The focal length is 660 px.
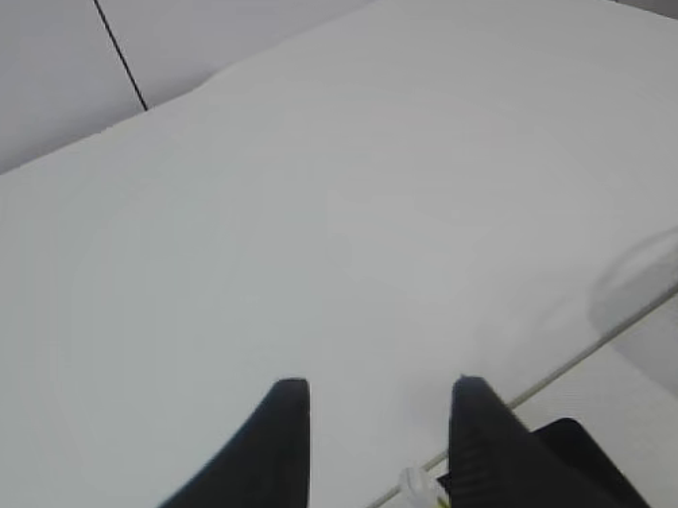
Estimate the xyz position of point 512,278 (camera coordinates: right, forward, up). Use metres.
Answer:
(0.124, 0.466, -0.017)

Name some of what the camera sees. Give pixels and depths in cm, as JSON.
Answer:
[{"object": "holder", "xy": [577, 445], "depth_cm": 26.0}]

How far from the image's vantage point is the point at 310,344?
46.1 cm

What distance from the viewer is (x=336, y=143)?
0.646 meters

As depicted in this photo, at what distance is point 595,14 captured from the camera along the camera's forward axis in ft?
2.409

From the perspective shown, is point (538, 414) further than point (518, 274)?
No

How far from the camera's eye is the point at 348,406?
16.41 inches

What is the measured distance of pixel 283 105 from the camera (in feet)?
2.380

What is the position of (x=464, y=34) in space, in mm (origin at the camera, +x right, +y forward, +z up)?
(146, 766, 255)

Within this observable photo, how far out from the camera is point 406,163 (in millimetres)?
597

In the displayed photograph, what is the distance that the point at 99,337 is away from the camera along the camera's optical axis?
1.679ft

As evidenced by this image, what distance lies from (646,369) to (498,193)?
0.651 feet

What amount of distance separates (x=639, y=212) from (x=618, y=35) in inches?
11.39

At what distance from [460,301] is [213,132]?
1.214 feet

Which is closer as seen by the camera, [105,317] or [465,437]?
[465,437]

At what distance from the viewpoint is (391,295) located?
47.8cm

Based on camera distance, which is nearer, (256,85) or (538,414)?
(538,414)

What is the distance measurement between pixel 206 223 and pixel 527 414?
33.1 cm
